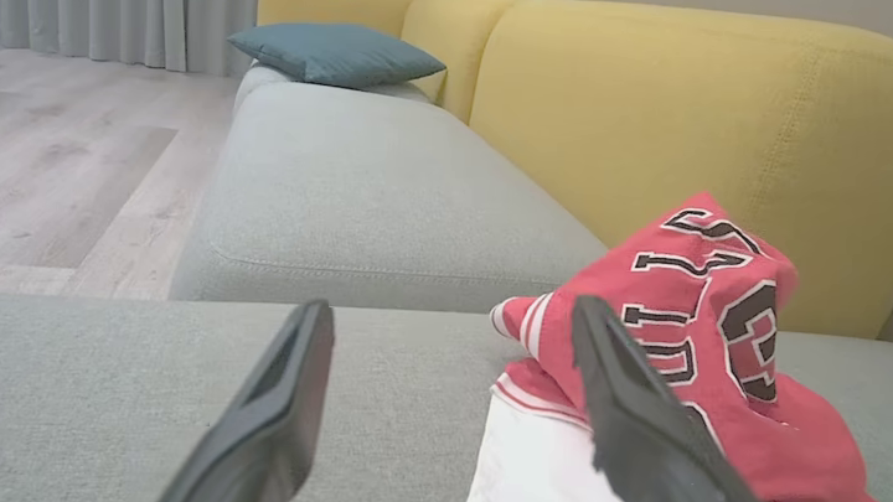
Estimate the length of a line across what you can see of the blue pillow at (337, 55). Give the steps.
Actual size ≈ 54.2 cm
Endpoints: (247, 54), (433, 58)
Apparent size = √((433 − 247)² + (58 − 54)²) = 186 px
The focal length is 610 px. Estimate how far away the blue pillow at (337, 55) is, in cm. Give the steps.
Distance = focal length × actual size ÷ apparent size = 610 × 54.2 ÷ 186 = 177.8 cm
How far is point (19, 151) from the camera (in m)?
1.752
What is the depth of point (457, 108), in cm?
179.1
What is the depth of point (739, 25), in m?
0.787
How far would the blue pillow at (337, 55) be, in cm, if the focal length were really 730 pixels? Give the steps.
Distance = focal length × actual size ÷ apparent size = 730 × 54.2 ÷ 186 = 212.7 cm
